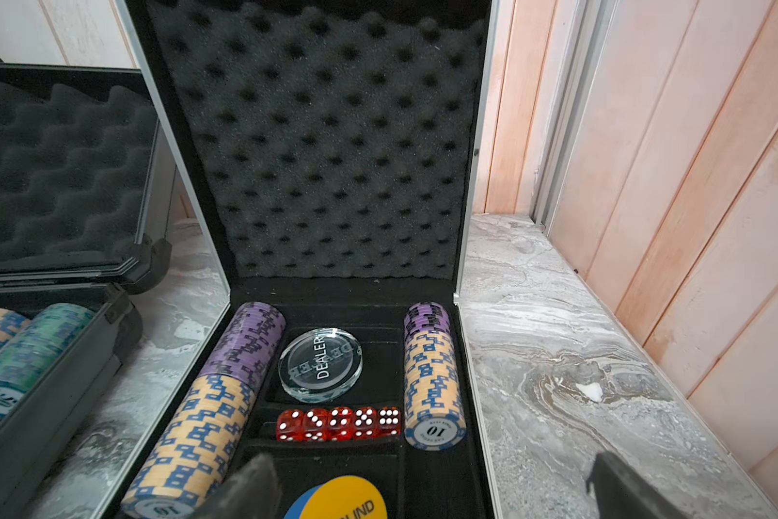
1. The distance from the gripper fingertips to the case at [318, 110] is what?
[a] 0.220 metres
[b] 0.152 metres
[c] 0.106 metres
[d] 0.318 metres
a
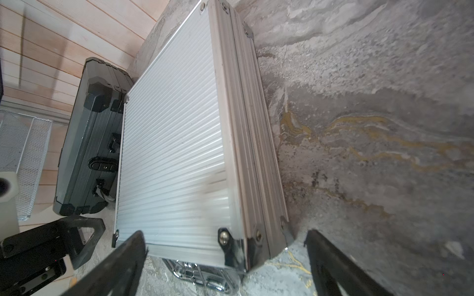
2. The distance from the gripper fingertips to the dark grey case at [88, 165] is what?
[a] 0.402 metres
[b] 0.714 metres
a
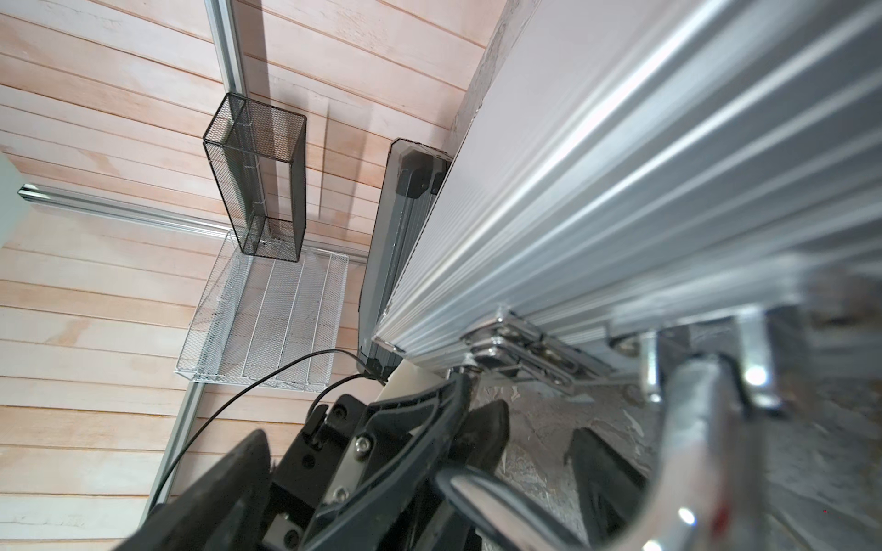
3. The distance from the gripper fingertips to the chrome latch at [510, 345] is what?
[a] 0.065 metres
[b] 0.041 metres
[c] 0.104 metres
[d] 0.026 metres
b
